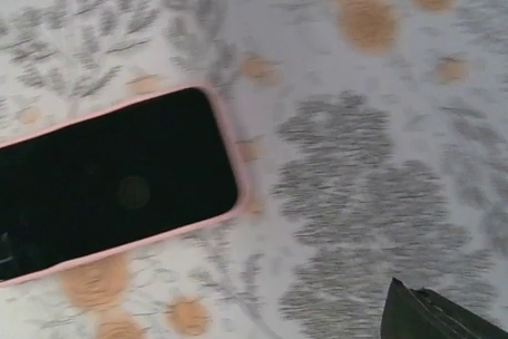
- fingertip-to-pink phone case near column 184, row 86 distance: 188 mm
